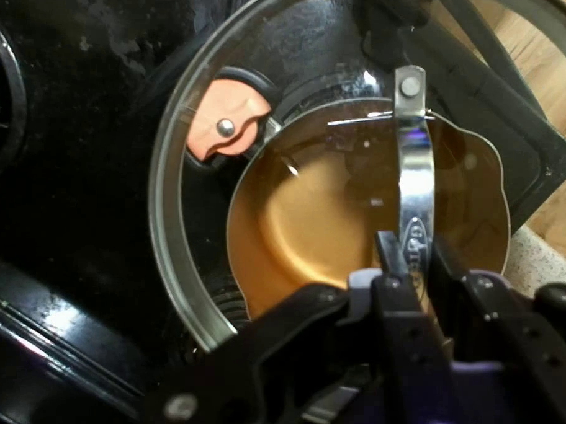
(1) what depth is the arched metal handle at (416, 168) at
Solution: 15.2 centimetres.
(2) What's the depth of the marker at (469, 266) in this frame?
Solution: I don't see a marker.
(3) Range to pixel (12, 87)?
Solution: Around 49.3 centimetres.
